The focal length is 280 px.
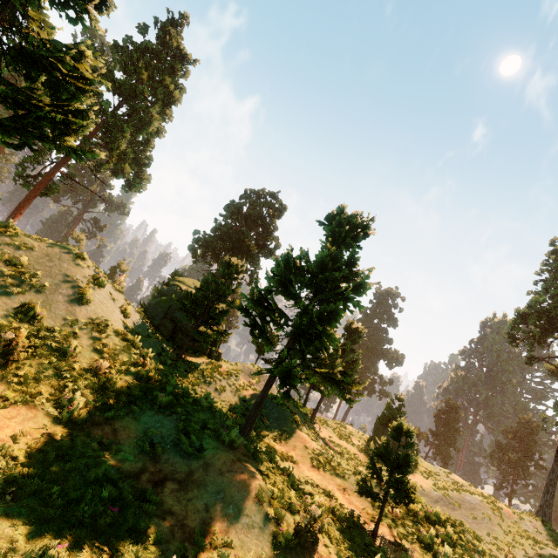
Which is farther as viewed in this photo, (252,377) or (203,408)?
(252,377)

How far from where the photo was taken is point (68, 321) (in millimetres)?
8984

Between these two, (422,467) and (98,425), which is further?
(422,467)

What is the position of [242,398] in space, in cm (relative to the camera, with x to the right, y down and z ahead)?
(-198, 656, 1527)

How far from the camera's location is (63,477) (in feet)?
16.2

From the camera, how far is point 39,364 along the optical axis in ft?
23.7

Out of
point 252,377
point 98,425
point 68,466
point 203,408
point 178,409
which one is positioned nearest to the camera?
point 68,466

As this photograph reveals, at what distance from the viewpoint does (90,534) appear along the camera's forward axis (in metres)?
4.29

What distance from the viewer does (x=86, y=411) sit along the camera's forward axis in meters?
6.64

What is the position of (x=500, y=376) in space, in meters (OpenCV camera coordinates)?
(59.51, 26.18, 75.12)

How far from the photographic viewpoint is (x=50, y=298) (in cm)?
909

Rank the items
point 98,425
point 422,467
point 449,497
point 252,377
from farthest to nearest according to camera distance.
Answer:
point 422,467 → point 449,497 → point 252,377 → point 98,425

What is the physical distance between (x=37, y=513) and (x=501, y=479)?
76313mm

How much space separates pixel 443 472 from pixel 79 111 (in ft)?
133

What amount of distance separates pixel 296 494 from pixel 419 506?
20.4 feet

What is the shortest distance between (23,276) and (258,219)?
2897cm

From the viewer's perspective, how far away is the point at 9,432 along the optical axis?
527 centimetres

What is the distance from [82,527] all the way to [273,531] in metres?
3.70

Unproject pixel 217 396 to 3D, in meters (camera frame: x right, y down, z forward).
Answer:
(-3.08, 5.87, 13.98)

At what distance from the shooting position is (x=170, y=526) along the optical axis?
5188mm

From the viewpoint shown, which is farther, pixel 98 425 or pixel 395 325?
pixel 395 325

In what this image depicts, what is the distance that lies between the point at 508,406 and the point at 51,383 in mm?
106843

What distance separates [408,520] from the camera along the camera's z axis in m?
10.3
